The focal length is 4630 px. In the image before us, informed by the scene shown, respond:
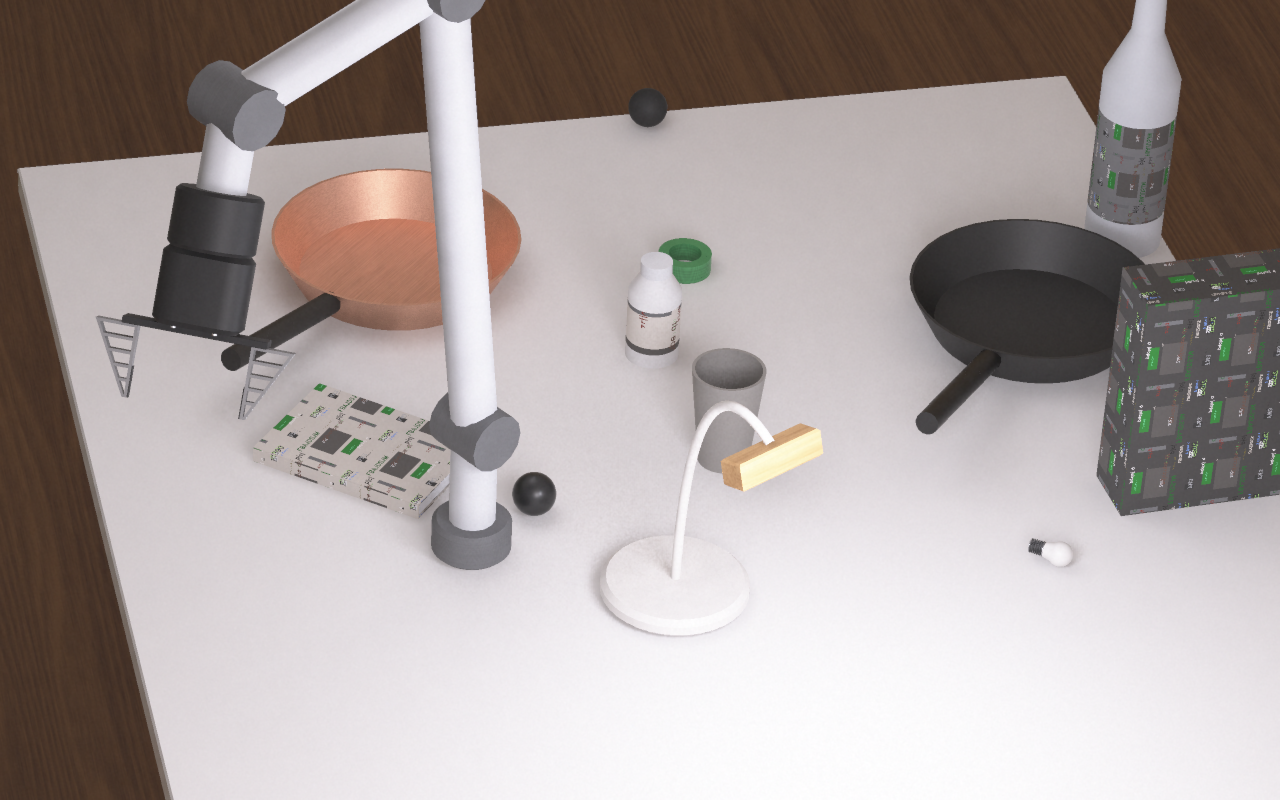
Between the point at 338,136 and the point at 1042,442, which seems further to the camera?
the point at 338,136

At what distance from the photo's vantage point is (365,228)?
178.26 inches

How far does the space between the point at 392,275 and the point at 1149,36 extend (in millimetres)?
762

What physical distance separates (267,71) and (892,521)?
0.794 metres

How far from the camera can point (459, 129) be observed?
3.815 metres

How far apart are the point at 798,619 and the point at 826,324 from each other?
463 mm

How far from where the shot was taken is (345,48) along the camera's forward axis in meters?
3.721

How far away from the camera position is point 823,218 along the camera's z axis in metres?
4.588

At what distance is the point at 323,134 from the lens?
237.02 inches

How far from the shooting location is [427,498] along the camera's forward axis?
4162 mm

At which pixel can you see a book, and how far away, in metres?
(359, 451), 4.205 metres

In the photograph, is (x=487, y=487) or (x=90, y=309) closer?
(x=487, y=487)

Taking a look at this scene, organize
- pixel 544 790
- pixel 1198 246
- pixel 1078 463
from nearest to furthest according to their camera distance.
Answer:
pixel 544 790 < pixel 1078 463 < pixel 1198 246

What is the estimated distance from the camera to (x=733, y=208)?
4.595 metres

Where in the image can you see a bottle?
(653, 313)

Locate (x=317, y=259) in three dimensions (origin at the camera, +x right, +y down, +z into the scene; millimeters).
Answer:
(-312, -136, 4479)

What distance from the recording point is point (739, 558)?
4125 millimetres

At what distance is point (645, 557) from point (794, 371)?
35.3cm

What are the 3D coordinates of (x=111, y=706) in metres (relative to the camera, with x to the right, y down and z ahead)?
(-0.576, 0.334, 5.045)
